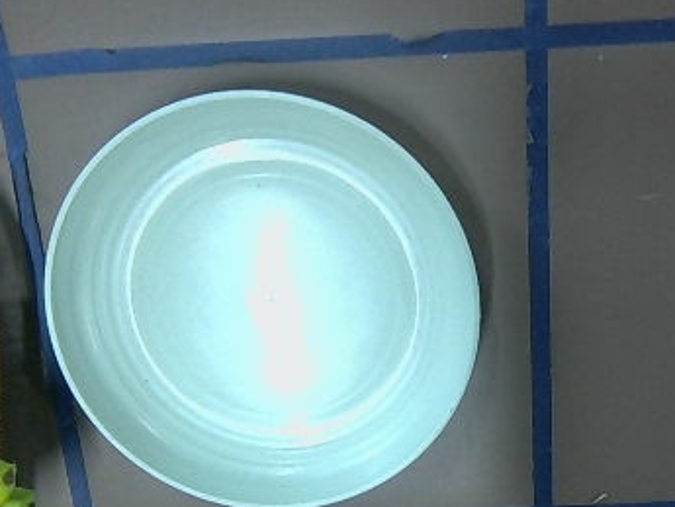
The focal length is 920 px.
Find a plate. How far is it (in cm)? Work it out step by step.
Location: (265, 292)
Opposite edges: (45, 300), (478, 300)
Size in the image = 478 − 45 = 433 px
True size ≈ 19.4 cm
Distance = focal length × true size / size in the image = 920 × 19.4 / 433 = 41.2 cm
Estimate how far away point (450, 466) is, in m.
0.465
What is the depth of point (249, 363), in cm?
43.8
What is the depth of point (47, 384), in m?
0.452
